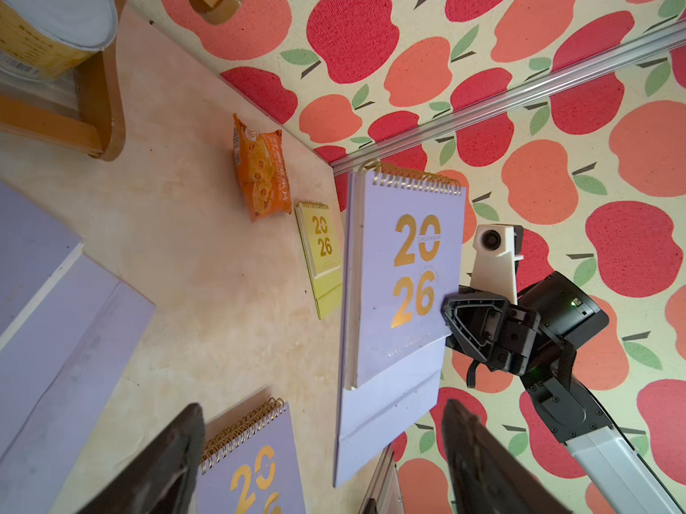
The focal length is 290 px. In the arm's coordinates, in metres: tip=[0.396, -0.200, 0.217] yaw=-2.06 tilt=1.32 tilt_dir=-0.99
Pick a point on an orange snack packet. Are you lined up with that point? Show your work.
Orange snack packet: pixel (262, 171)
Spot straight below the gripper: (28, 425)
Error right in the picture ≈ 0.122 m
Error up in the picture ≈ 0.292 m
Picture right, in the arm's axes = (cos(yaw), sin(yaw)) = (cos(-2.06), sin(-2.06)) = (-0.470, -0.883)
Picture up, in the arm's axes = (-sin(yaw), cos(yaw)) = (0.883, -0.470)
Move = error right * picture right + error up * picture up = 0.122 * (-0.470, -0.883) + 0.292 * (0.883, -0.470) = (0.200, -0.245) m
New position = tip + move = (0.396, -0.200) + (0.200, -0.245) = (0.596, -0.445) m
Distance to move = sqrt(0.200^2 + (-0.245)^2) = 0.316 m
Lined up (within 0.02 m)? 0.316 >= 0.02, so no
